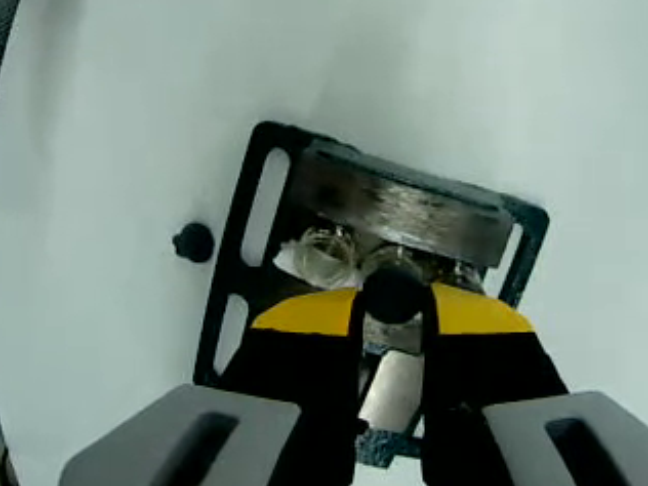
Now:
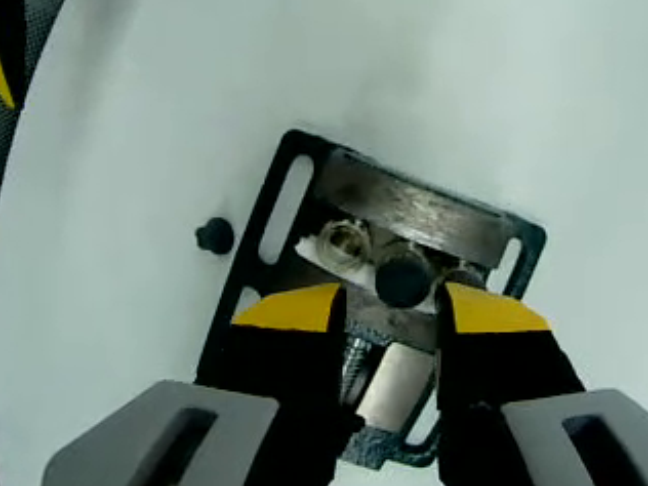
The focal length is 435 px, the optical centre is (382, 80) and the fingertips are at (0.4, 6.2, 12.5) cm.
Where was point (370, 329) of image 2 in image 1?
[367, 339]
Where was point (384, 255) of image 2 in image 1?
[371, 262]
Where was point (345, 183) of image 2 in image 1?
[322, 186]
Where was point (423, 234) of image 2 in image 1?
[412, 237]
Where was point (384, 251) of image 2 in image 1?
[371, 257]
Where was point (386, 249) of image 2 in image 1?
[373, 255]
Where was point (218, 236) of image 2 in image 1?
[195, 243]
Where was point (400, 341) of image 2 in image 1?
[397, 349]
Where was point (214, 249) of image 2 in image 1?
[193, 256]
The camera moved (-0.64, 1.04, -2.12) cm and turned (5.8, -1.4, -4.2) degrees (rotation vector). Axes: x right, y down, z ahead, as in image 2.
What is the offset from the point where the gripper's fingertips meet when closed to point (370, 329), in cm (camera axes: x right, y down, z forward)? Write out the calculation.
Match in image 1: (367, 339)
Lens distortion: significant, but it mostly cancels in the depth
With the camera's turn undone = (367, 339) rotated by (-5.8, 1.4, 4.2) degrees = (355, 401)
Parallax in y = 401 - 329 = 72 px
Pixels from centre = 401 - 80 = 321 px
Depth = (focal length * move down - pixels from centre * move ahead) / parallax = (435 * 1.04 - 321 * (-2.12)) / 72 = (452.4 - (-680.52)) / 72 = 1132.92 / 72 = 15.7 cm
Right of the camera: about -0.5 cm
Down from the camera: about 10.1 cm
Offset = (right, down, depth) - fingertips = (-0.5, 10.1, 15.7) - (0.4, 6.2, 12.5) = (-0.9, 3.9, 3.2) cm
Would closing now pinch that exact spot? no
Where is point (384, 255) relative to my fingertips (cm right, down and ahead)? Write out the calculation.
Match in image 1: (371, 262)
Lens distortion: small
With the camera's turn undone = (371, 262) rotated by (-5.8, 1.4, 4.2) degrees = (366, 315)
Parallax in y = 315 - 255 = 60 px
Pixels from centre = 315 - 80 = 235 px
Depth = (focal length * move down - pixels from centre * move ahead) / parallax = (435 * 1.04 - 235 * (-2.12)) / 60 = (452.4 - (-498.2)) / 60 = 950.6 / 60 = 15.8 cm
Right of the camera: about 0.1 cm
Down from the camera: about 6.7 cm
Offset = (right, down, depth) - fingertips = (0.1, 6.7, 15.8) - (0.4, 6.2, 12.5) = (-0.3, 0.5, 3.3) cm
Would closing now pinch that exact spot? no
